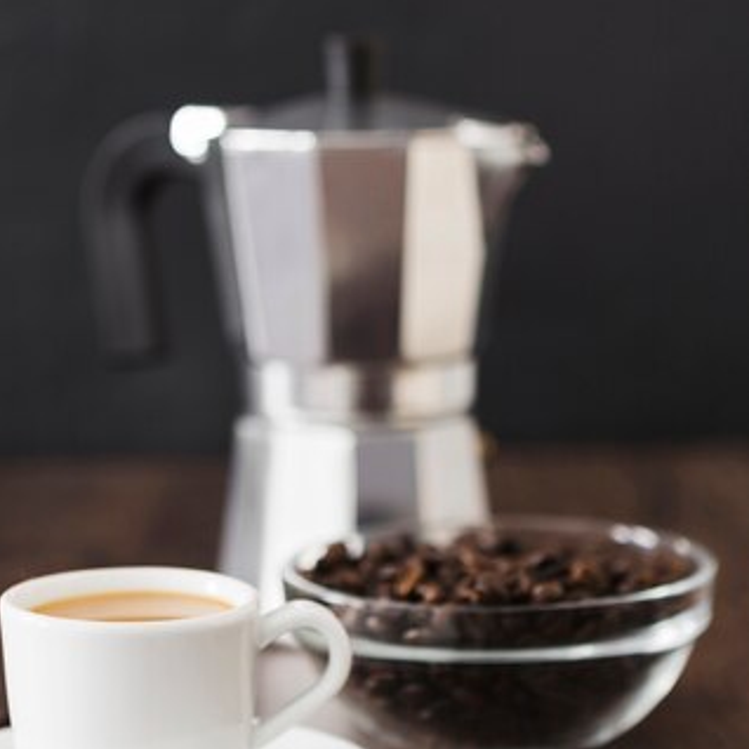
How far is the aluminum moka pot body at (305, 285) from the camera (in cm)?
108.9
